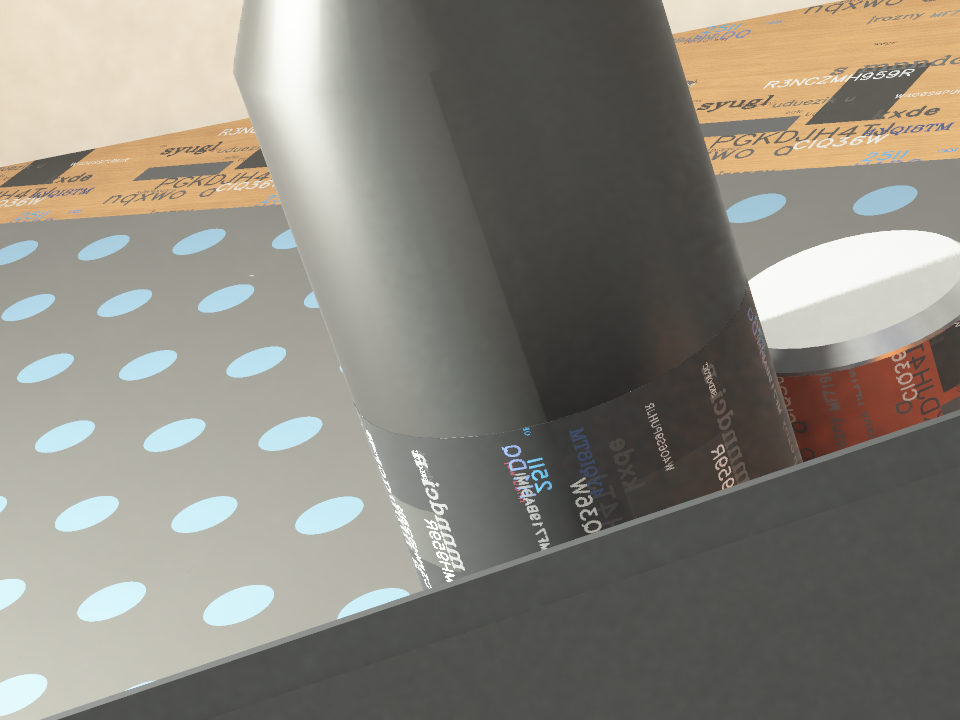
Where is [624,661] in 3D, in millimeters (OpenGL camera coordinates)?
(24, -50, -513)

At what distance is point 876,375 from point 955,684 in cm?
18.3

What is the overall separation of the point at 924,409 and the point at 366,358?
13.8 cm

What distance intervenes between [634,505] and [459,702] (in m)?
0.121

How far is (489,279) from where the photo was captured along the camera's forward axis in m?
0.605

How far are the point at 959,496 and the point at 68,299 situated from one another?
2.525ft

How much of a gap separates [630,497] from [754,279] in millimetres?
123

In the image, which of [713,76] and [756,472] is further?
[713,76]

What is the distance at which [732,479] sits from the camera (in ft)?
2.086

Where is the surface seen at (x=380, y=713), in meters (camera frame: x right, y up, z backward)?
(-0.017, -0.059, -0.514)

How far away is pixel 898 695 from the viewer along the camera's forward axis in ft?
1.673

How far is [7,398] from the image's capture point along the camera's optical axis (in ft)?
3.814

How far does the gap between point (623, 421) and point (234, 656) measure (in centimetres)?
12.9

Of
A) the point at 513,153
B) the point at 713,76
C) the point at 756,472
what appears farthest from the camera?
the point at 713,76

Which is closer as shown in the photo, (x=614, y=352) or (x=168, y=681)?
(x=168, y=681)

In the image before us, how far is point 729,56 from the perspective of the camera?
3.342 m

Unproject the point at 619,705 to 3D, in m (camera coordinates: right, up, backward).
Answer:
(0.023, -0.058, -0.512)

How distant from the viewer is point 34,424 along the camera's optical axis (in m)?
1.130

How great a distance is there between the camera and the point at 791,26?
3.367m

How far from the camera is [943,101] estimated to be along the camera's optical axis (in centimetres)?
302.9

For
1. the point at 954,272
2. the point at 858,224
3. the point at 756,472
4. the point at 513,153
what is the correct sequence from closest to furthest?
the point at 513,153
the point at 756,472
the point at 954,272
the point at 858,224

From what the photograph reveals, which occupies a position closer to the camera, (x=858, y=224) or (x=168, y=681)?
(x=168, y=681)

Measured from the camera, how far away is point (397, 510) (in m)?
0.657
